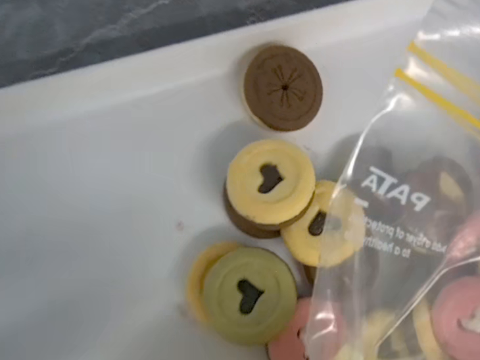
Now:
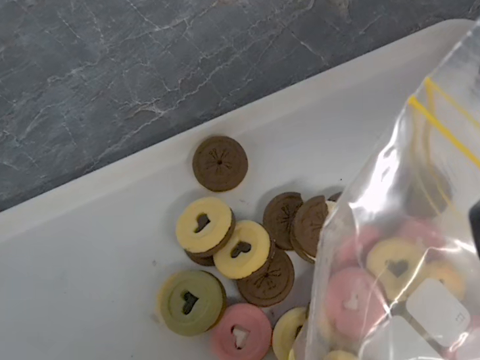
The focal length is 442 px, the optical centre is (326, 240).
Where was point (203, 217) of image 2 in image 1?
[271, 170]
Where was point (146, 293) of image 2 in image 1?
[168, 272]
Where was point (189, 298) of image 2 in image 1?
[248, 290]
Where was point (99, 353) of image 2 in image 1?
out of view
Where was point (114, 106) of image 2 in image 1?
out of view
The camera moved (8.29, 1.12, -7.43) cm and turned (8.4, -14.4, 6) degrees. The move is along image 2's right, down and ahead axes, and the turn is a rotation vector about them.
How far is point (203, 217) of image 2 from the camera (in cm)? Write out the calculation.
In image 1: (271, 170)
Lens distortion: small
With the camera's turn undone = (271, 170) rotated by (-8.4, 14.4, -6) degrees = (379, 236)
Parallax in x = 379 - 203 = 176 px
Pixels from centre = 379 - 326 = 53 px
Depth = (focal length × move right - pixels from centre × move ahead) / parallax = (442 × 8.29 - 53 × (-7.43)) / 176 = (3664.18 - (-393.79)) / 176 = 4057.97 / 176 = 23.1 cm
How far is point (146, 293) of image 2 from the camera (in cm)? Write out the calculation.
In image 1: (168, 272)
Lens distortion: small
With the camera's turn undone = (168, 272) rotated by (-8.4, 14.4, -6) degrees = (290, 345)
Parallax in x = 290 - 146 = 144 px
Pixels from centre = 290 - 326 = -36 px
Depth = (focal length × move right - pixels from centre × move ahead) / parallax = (442 × 8.29 - (-36) × (-7.43)) / 144 = (3664.18 - 267.48) / 144 = 3396.7 / 144 = 23.6 cm
